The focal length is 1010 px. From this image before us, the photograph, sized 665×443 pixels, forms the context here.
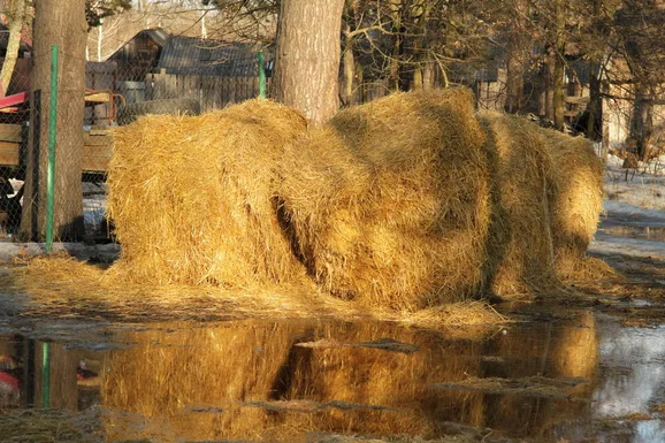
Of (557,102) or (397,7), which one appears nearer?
(397,7)

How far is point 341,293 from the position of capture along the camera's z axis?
8804 millimetres

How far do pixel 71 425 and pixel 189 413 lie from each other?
59 centimetres

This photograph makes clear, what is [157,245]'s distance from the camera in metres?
9.00

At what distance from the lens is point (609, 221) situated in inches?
789

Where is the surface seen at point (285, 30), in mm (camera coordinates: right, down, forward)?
(-500, -2051, 10855)

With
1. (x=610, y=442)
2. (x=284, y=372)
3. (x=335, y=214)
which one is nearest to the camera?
(x=610, y=442)

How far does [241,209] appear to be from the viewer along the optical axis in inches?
349

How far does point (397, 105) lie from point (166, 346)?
11.7ft

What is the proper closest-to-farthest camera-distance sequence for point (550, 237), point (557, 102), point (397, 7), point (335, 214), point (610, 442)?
point (610, 442) < point (335, 214) < point (550, 237) < point (397, 7) < point (557, 102)

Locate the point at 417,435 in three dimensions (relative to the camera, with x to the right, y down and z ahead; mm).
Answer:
(382, 968, 4569)

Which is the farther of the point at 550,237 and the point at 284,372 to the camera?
the point at 550,237

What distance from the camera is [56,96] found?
11.5m

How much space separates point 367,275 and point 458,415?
3.55 metres

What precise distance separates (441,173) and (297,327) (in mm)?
1860

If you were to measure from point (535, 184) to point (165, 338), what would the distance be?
456cm

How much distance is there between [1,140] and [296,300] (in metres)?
6.01

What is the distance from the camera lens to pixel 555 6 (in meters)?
20.6

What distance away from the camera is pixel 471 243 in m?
8.54

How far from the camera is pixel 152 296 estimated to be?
28.2 feet

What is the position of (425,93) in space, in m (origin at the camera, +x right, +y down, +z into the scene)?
(0.84, -1.16, 9.16)

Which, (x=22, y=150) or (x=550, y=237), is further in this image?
(x=22, y=150)

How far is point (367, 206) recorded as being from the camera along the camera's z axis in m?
8.29
